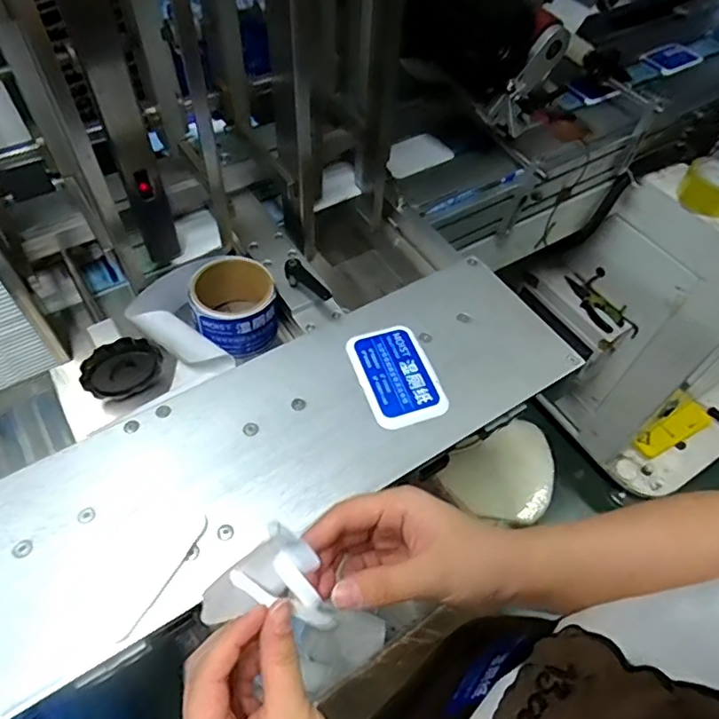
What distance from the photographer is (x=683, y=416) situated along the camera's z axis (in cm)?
139.4

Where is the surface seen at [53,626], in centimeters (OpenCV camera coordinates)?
(-22.6, 19.7, 41.2)

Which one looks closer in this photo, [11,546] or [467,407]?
[11,546]

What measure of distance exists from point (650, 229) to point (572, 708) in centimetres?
96.8

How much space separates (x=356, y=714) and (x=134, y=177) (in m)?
0.873

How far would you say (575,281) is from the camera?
118.5cm

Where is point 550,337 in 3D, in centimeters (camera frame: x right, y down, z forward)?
(20.2, -2.3, 58.9)

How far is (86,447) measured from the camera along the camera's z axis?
488mm

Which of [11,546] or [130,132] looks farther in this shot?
[130,132]

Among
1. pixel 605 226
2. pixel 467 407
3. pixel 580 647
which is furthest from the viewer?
pixel 605 226

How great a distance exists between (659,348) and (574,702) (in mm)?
1060

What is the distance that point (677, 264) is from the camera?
1003 millimetres

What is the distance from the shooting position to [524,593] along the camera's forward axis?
32.1cm

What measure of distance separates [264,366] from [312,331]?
6.5cm

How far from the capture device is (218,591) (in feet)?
1.029

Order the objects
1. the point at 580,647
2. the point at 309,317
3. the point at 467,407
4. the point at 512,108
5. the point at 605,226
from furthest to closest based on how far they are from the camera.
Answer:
the point at 605,226
the point at 512,108
the point at 309,317
the point at 467,407
the point at 580,647

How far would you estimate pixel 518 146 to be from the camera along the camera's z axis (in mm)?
828

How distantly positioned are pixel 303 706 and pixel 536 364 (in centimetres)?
39.9

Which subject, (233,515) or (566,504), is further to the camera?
(566,504)

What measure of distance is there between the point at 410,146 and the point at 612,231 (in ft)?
1.590

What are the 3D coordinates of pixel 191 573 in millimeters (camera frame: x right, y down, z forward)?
(-132, 168, 438)

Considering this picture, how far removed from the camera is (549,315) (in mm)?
1221

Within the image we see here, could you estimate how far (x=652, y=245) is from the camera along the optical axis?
40.44 inches
